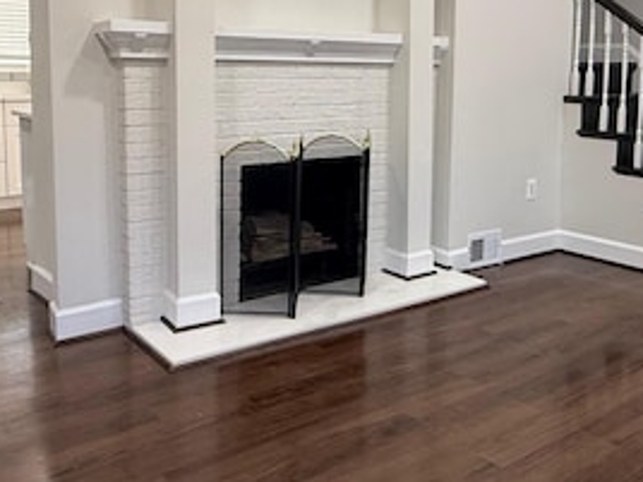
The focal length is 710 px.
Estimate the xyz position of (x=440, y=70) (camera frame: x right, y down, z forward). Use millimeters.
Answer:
(706, -1022, 4064)

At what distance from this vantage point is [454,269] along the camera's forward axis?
4301 mm

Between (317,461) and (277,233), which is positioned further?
(277,233)

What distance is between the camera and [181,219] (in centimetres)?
323

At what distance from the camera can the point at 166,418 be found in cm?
262

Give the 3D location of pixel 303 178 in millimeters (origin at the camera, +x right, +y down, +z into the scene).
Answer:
(-88, -333, 3557)

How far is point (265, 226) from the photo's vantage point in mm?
3576

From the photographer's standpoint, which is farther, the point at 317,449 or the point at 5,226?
the point at 5,226

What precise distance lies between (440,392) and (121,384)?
1.24m

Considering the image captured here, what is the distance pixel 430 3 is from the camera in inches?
149

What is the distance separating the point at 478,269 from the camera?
4405 mm

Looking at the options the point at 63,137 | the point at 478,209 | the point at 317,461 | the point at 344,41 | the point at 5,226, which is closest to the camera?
the point at 317,461

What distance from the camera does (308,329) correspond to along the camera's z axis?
3388 millimetres

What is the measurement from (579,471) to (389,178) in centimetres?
213

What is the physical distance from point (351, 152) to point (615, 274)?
1.88 meters

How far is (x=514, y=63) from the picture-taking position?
4.35m

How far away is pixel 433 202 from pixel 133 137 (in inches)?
75.7

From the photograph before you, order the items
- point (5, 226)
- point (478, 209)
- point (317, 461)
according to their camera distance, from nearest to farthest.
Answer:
point (317, 461)
point (478, 209)
point (5, 226)

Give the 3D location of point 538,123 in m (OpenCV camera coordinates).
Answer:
(1.44, -0.80, 4.59)

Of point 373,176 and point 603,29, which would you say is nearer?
point 373,176

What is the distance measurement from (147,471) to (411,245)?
7.13 ft

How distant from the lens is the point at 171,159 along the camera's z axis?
3.19 metres

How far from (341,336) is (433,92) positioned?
152cm
